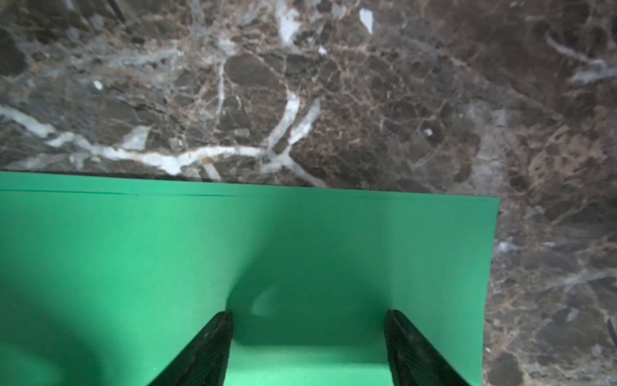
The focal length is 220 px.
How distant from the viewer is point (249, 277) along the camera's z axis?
95 millimetres

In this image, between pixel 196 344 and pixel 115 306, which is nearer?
pixel 196 344

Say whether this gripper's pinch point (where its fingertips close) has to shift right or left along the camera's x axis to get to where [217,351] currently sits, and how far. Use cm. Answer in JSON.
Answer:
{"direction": "left", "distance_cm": 3.3}

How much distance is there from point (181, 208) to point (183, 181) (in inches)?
0.43

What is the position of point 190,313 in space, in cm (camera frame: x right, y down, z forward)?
(-5.1, 4.8, 9.7)

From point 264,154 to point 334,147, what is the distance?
1.15 inches

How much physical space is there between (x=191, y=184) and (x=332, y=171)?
6.0 cm

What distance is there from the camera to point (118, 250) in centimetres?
9.4

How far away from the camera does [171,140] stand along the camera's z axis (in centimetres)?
9.0

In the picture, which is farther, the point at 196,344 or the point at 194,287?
the point at 194,287

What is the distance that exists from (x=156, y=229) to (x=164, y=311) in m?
0.035

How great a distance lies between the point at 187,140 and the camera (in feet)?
0.296

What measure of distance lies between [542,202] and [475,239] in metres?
0.031

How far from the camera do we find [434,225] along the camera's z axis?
0.303ft

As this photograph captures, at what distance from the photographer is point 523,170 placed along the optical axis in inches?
3.56

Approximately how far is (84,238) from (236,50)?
99 millimetres

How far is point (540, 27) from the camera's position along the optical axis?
0.085 m

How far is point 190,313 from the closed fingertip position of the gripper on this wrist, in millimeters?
52

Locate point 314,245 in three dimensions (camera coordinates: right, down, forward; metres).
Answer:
(0.004, 0.019, 0.094)

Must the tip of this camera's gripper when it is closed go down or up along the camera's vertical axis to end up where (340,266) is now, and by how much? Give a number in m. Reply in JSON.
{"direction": "up", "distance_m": 0.023}

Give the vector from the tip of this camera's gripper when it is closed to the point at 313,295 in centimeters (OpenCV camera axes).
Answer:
(0.3, -1.1, 0.0)

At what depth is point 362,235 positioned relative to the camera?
0.305 feet

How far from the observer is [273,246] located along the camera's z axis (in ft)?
0.308

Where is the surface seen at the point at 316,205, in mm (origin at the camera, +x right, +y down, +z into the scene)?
(5, 3, 92)
